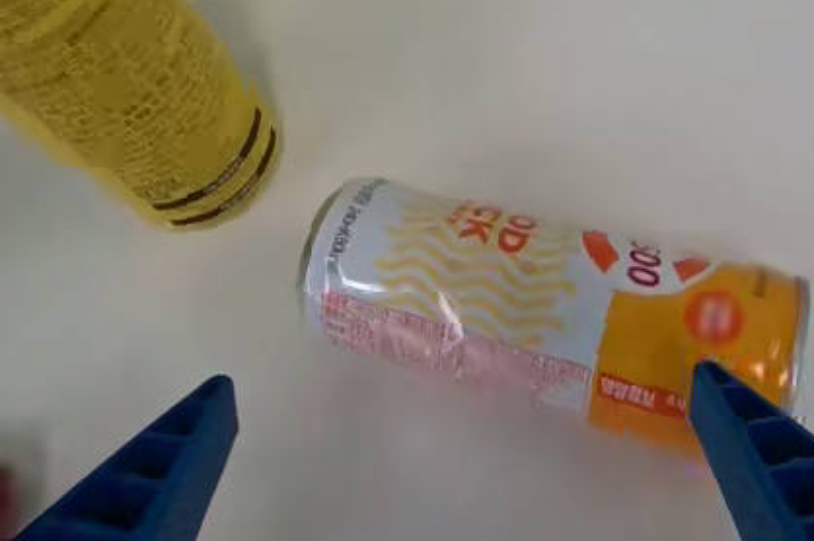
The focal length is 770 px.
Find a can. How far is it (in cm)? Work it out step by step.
Pixel: (598, 329)
Opposite edges: (303, 260), (798, 375)
Span in the image = √((798 - 303)² + (375 - 260)²) = 508 px
True span ≈ 13.1 cm
Depth = focal length · true span / span in the image = 770 · 13.1 / 508 = 19.9 cm
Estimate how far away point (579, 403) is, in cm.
19.4
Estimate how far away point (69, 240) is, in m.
0.300
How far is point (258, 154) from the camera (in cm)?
27.8
